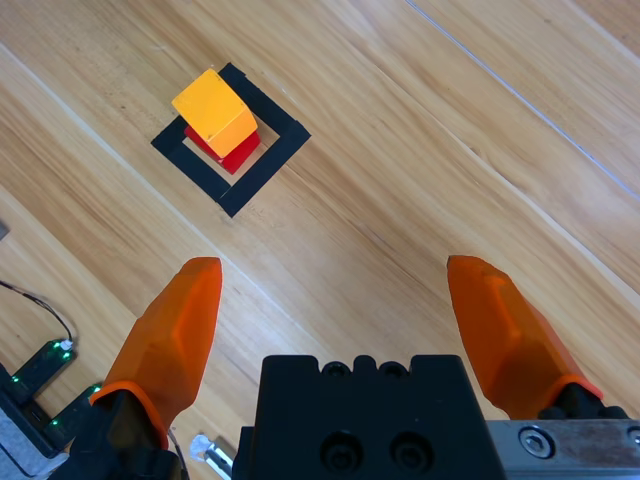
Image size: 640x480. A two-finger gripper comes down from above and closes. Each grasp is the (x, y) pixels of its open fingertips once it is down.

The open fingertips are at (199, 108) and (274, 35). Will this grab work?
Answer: No

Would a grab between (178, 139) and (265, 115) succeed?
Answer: Yes

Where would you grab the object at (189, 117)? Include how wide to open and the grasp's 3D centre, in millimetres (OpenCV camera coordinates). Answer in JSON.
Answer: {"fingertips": [[190, 148], [249, 95]], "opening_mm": 61, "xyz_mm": [-77, -97, 299]}

